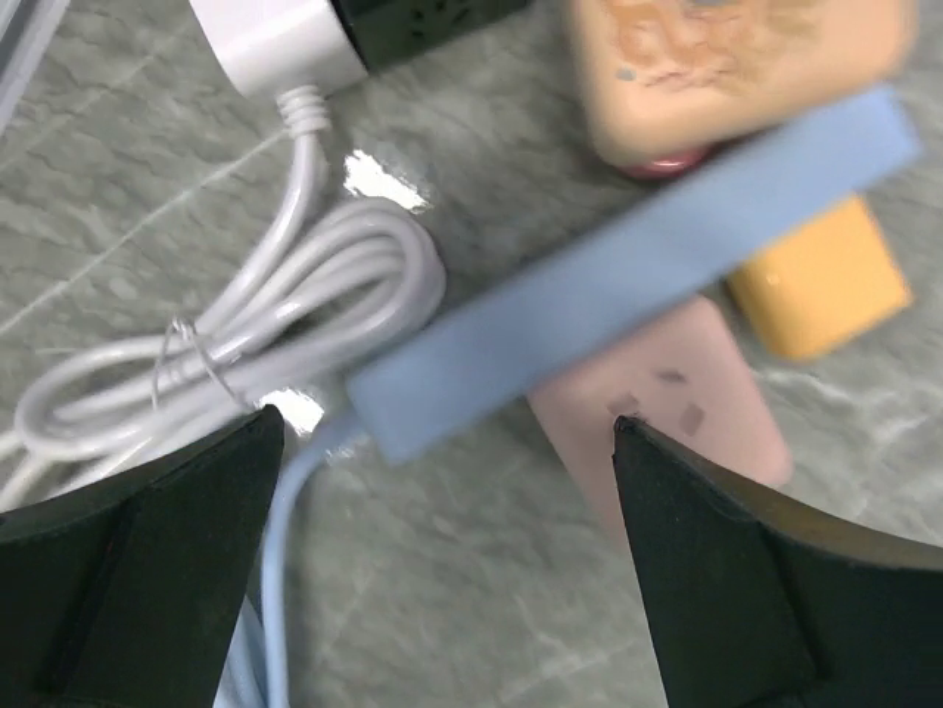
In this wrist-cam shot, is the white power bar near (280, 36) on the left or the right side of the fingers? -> Left.
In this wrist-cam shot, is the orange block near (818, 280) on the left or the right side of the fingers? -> Right.
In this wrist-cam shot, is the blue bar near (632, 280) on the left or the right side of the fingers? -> Right.
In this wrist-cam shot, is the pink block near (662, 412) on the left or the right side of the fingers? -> Right.
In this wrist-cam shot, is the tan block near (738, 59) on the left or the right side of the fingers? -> Right.
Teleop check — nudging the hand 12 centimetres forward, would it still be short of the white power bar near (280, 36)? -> no
